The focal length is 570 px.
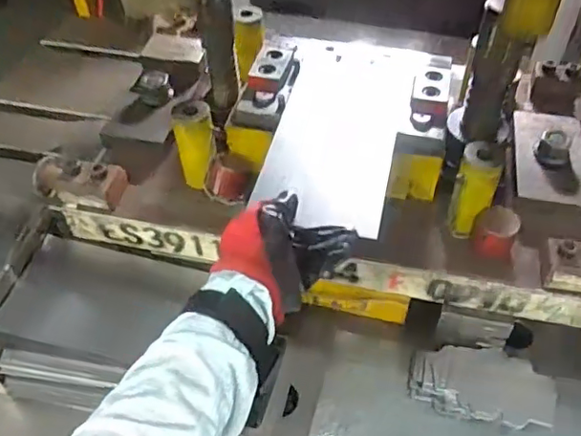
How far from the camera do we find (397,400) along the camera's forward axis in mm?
613

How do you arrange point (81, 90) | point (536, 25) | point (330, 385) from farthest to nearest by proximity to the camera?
point (81, 90) → point (330, 385) → point (536, 25)

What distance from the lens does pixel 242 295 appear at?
0.397 metres

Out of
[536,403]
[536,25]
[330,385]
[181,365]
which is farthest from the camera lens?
[330,385]

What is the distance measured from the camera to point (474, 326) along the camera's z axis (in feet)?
1.904

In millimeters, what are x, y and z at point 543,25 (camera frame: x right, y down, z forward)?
(190, -145, 416)

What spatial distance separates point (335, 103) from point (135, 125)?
25.4 centimetres

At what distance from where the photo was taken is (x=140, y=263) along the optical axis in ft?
2.133

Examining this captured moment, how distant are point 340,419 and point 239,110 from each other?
0.350 meters

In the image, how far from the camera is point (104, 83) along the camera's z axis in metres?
1.035

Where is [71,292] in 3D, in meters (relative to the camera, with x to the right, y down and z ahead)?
(-0.237, 0.080, 0.631)

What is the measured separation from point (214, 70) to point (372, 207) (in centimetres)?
26.8

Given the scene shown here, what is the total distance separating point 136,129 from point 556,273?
0.500 m

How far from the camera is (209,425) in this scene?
1.120 ft

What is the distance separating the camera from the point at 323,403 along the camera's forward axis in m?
0.620

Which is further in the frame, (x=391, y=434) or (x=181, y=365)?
(x=391, y=434)

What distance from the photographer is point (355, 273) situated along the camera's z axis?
0.591 m

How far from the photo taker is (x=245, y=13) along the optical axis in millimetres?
724

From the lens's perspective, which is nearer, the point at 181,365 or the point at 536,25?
the point at 181,365

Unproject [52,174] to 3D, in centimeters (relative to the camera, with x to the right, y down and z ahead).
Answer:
(-25.4, -4.6, 62.3)

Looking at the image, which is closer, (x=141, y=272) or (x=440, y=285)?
(x=440, y=285)

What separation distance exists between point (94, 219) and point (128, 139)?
4.30 inches

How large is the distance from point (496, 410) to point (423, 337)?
0.122 m
